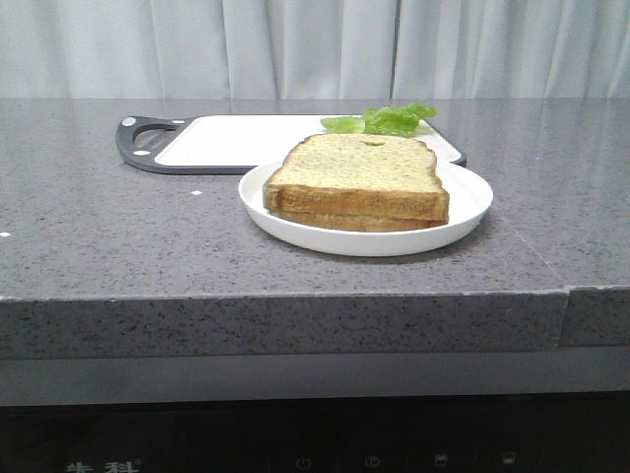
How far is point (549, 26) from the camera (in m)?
0.848
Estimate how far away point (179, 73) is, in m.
0.824
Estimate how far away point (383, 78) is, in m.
0.834
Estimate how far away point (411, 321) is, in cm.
26.9
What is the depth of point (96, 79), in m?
0.835
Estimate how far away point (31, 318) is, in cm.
26.2
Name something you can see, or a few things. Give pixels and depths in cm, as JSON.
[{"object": "grey curtain", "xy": [50, 49], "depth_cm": 81.6}]
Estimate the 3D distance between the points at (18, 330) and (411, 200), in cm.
23.4
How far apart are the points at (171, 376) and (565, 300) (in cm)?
23.8
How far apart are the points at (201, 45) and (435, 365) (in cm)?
69.2
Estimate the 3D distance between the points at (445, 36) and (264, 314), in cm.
73.3
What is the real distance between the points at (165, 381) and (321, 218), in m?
0.143
